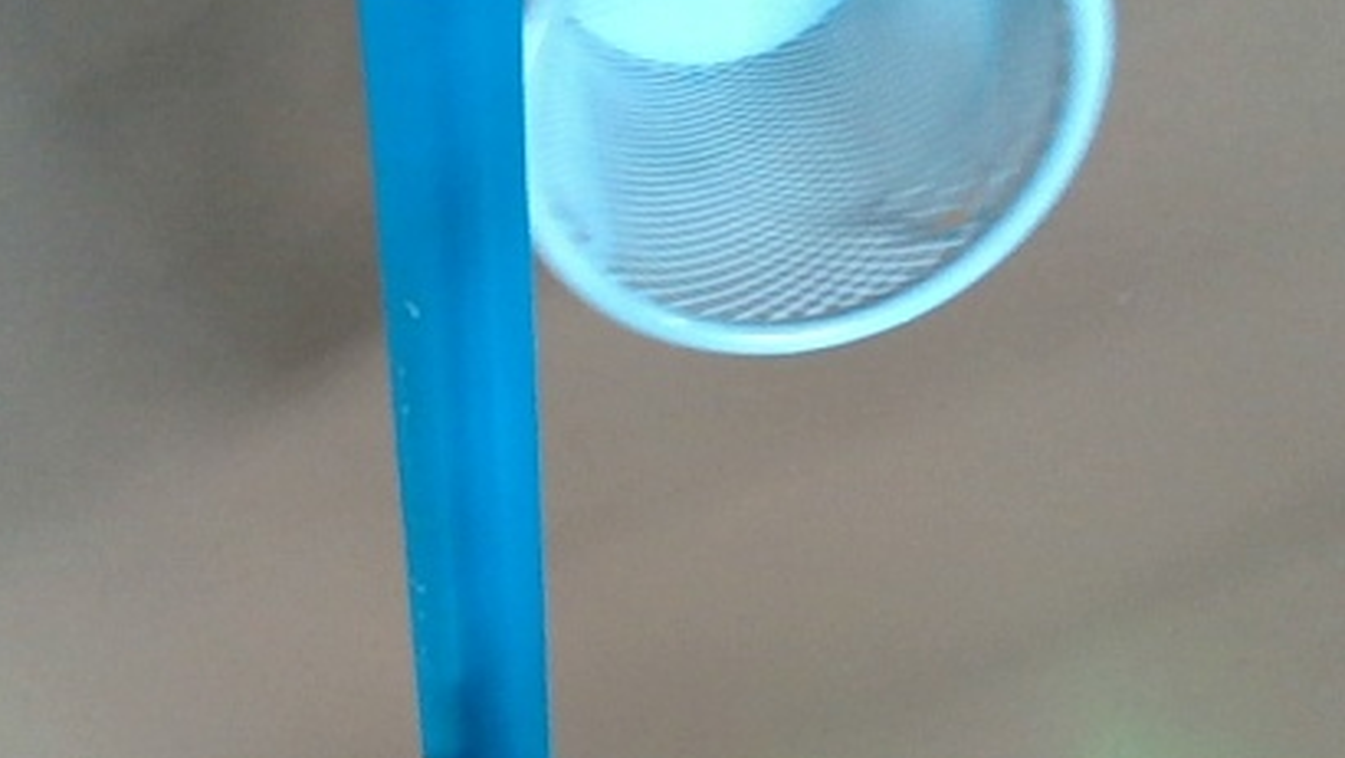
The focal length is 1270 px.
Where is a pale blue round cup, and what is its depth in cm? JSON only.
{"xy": [811, 11], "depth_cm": 27.3}
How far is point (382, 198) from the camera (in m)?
0.125
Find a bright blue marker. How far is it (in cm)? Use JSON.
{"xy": [454, 487], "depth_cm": 13.2}
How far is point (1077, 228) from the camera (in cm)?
32.1
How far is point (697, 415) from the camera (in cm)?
35.6
